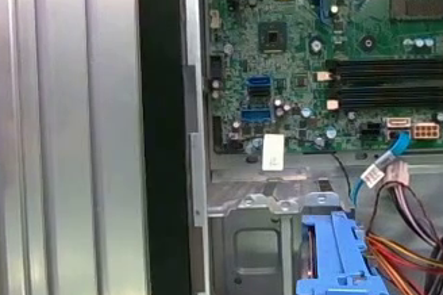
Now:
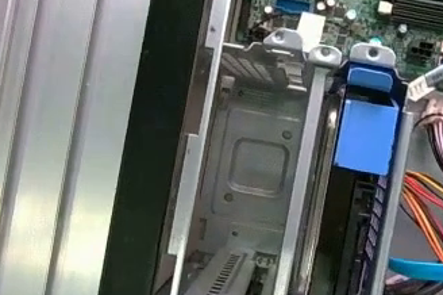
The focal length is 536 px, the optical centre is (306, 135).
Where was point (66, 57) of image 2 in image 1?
[75, 192]
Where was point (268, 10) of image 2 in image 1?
[236, 124]
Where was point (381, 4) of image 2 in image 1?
[328, 102]
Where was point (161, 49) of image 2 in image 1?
[163, 239]
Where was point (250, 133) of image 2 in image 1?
[244, 223]
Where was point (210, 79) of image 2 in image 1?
[203, 249]
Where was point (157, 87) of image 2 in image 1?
[166, 267]
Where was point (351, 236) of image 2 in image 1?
out of view
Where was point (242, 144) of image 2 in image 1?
[239, 234]
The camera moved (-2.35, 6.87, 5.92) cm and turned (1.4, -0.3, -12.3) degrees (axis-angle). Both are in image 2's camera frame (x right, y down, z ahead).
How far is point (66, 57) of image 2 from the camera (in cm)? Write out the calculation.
Match in image 1: (75, 192)
Lens distortion: small
With the camera's turn undone = (75, 192) rotated by (-1.4, 0.3, 12.3) degrees = (70, 155)
Parallax in y = 155 - 57 = 98 px
Pixels from centre = 155 - 135 = 20 px
Depth = (focal length * move down - pixels from centre * move ahead) / parallax = (536 * 6.87 - 20 * 5.92) / 98 = (3682.32 - 118.4) / 98 = 3563.92 / 98 = 36.4 cm
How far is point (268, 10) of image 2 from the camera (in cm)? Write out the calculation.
Match in image 1: (236, 124)
Lens distortion: small
With the camera's turn undone = (236, 124) rotated by (-1.4, 0.3, 12.3) degrees = (241, 123)
Parallax in y = 123 - 10 = 113 px
Pixels from centre = 123 - 135 = -12 px
Depth = (focal length * move down - pixels from centre * move ahead) / parallax = (536 * 6.87 - (-12) * 5.92) / 113 = (3682.32 - (-71.04)) / 113 = 3753.36 / 113 = 33.2 cm
